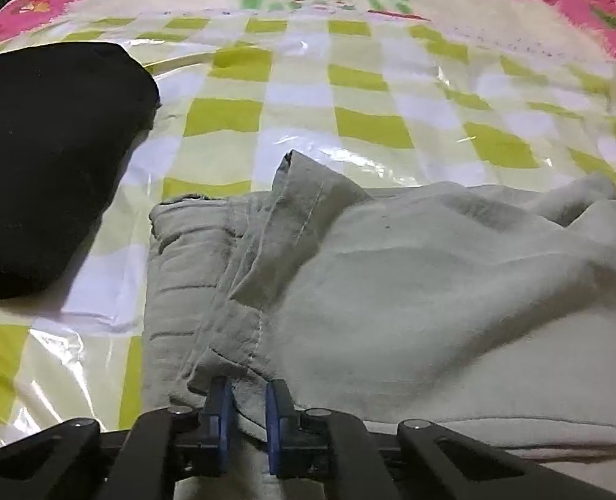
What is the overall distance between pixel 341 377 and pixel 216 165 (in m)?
0.17

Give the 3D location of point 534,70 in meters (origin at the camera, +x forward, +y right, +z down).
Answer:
(0.504, 0.294, -0.231)

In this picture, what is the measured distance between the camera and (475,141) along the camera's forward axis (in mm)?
332

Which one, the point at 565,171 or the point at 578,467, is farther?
the point at 565,171

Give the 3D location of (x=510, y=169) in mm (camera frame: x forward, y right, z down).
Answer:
(307, 148, -59)

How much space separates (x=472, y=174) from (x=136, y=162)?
0.728 feet

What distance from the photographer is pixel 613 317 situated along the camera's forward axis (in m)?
0.18

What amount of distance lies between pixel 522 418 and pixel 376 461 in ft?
0.30

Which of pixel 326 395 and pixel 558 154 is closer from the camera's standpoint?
pixel 326 395

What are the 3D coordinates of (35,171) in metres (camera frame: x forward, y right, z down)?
(0.221, -0.150, -0.047)

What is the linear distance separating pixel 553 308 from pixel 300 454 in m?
0.13

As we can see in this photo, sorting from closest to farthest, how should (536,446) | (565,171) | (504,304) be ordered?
(536,446) → (504,304) → (565,171)

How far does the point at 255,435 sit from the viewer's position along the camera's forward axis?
0.463 feet

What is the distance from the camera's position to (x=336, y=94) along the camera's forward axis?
37.0cm

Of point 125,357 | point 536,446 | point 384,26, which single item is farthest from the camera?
point 384,26

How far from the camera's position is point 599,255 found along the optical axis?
7.13 inches

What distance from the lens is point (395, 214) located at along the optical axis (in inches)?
7.98

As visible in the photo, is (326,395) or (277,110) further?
(277,110)

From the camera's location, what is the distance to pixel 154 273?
0.589 ft

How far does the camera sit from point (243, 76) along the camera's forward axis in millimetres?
381

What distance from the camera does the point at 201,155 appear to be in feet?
0.93

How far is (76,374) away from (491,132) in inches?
13.39

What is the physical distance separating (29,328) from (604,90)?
2.139 feet
